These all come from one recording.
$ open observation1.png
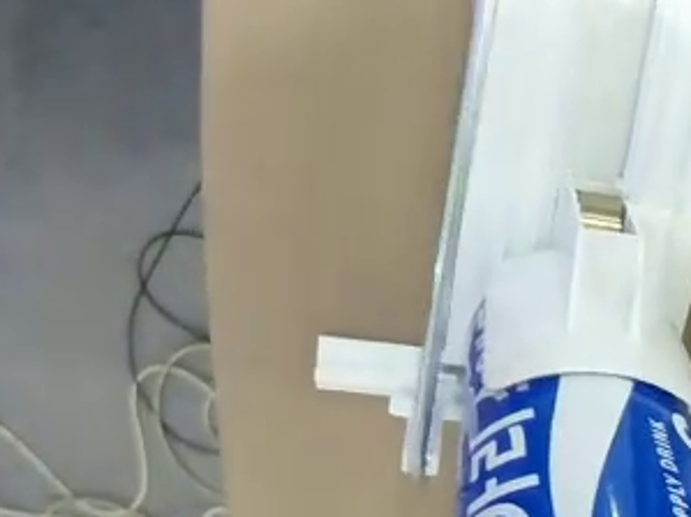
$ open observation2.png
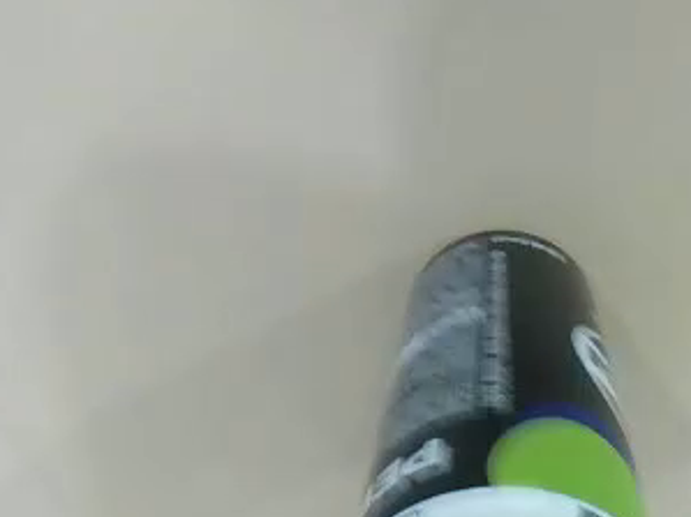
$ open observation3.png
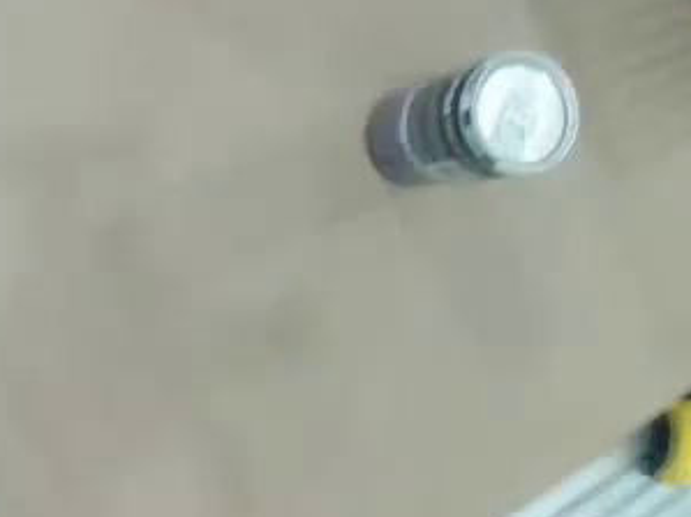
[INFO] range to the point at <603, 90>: 0.53 metres
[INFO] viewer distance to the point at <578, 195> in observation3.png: 0.53 metres
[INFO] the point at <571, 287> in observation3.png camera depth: 0.53 metres
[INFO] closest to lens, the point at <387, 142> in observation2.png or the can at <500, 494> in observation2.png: the can at <500, 494> in observation2.png
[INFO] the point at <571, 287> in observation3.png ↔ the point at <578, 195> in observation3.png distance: 0.06 metres
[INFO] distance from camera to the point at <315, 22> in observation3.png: 0.47 metres
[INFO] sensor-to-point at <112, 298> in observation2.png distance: 0.27 metres
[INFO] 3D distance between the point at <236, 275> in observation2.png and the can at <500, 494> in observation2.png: 0.16 metres
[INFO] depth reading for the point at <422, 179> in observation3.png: 0.47 metres
